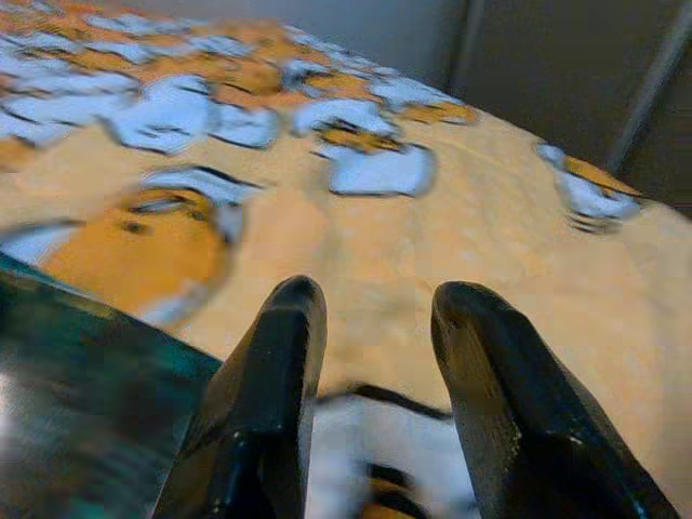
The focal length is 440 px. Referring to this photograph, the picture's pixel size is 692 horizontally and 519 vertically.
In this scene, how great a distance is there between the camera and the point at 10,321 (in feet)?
0.60

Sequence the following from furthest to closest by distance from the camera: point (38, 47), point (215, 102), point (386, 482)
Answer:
point (38, 47) > point (215, 102) > point (386, 482)

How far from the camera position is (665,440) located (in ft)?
0.82

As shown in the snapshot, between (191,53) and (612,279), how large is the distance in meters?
0.69

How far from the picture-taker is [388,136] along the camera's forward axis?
18.09 inches

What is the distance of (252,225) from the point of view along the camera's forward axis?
0.953 feet

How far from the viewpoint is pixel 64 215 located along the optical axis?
0.28 metres

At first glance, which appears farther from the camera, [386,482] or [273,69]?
[273,69]

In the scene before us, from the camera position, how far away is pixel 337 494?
16.1 centimetres

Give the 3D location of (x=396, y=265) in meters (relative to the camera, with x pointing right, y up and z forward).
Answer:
(0.031, -0.008, 0.275)

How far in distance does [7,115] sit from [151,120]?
0.13m

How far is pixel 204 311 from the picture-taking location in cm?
22.7

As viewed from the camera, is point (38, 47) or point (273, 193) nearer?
point (273, 193)

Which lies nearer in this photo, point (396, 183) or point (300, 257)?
point (300, 257)

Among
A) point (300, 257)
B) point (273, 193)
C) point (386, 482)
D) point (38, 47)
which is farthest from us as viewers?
point (38, 47)

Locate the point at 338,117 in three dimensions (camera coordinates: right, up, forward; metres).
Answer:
(-0.010, 0.152, 0.487)

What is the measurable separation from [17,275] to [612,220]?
0.43m

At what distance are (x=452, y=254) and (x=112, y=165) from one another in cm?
27.3

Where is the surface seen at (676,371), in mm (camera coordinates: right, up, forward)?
(208, -75, 274)

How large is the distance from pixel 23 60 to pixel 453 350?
0.71 metres

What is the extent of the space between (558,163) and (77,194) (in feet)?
1.49

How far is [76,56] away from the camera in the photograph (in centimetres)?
61.0

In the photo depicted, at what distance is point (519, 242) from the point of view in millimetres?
329
